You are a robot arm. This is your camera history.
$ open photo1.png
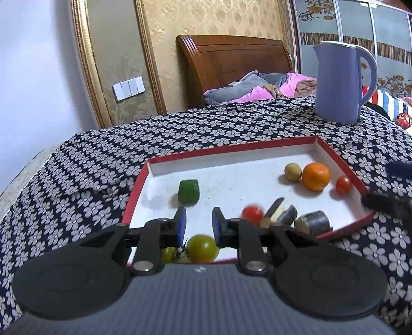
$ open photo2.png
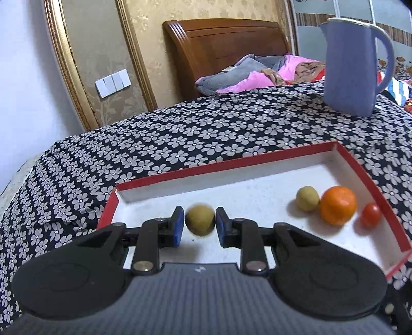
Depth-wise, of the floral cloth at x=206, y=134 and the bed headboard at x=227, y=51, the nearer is the floral cloth.
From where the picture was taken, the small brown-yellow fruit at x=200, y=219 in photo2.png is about 136 mm away.
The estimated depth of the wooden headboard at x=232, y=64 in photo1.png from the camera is 1334 mm.
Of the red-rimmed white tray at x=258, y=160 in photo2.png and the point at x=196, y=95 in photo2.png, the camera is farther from the point at x=196, y=95 in photo2.png.
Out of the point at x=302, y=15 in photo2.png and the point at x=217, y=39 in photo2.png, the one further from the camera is the point at x=302, y=15 in photo2.png.
